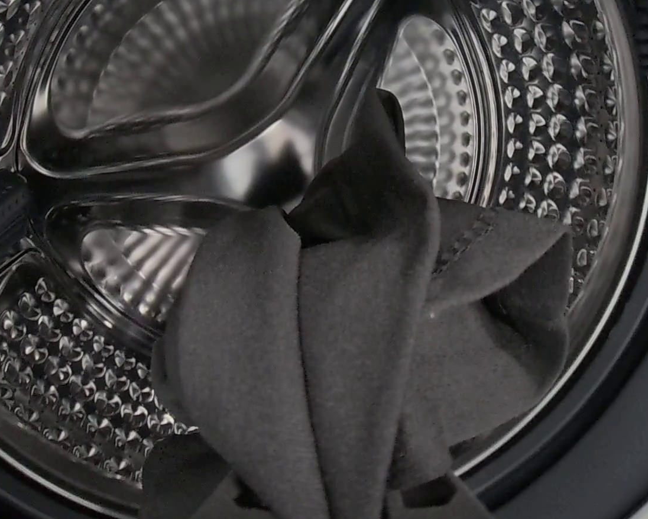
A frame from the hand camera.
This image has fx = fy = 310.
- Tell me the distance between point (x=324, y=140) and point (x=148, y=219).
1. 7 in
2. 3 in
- 1. 7 in
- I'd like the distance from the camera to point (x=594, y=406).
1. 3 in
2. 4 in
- 2. 4 in
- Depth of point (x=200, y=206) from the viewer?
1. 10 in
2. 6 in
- 1. 10 in
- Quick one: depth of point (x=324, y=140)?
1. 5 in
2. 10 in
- 2. 10 in
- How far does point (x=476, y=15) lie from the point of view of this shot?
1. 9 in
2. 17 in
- 1. 9 in
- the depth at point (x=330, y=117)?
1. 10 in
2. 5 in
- 1. 10 in
